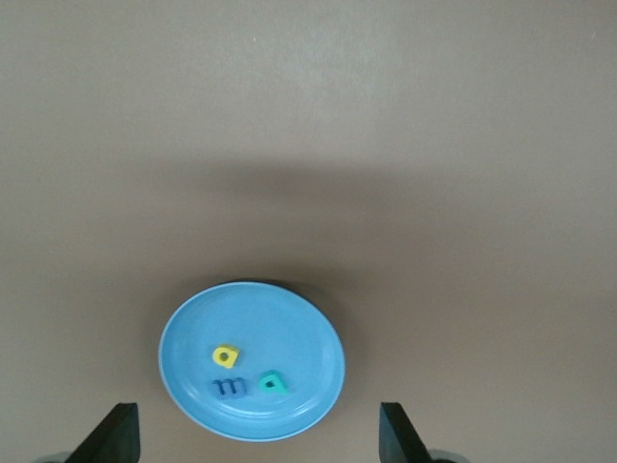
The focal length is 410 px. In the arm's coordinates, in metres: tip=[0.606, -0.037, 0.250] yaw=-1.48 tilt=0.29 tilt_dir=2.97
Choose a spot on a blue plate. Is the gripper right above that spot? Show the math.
Blue plate: pixel (284, 379)
Where the gripper would land: (295, 226)
Error right in the image ≈ -0.012 m
Error up in the image ≈ -0.175 m
Image right, in the arm's axes = (cos(yaw), sin(yaw)) = (cos(-1.48), sin(-1.48)) = (0.091, -0.996)
Image up, in the arm's axes = (-sin(yaw), cos(yaw)) = (0.996, 0.091)
Move = error right × image right + error up × image up = -0.012 × (0.091, -0.996) + (-0.175) × (0.996, 0.091) = (-0.175, -0.004) m
Goal = tip + move = (0.606, -0.037) + (-0.175, -0.004) = (0.431, -0.041) m
Length of the move = √((-0.175)² + (-0.004)²) = 0.175 m
Lined up (within 0.02 m)? 0.175 ≥ 0.02, so no
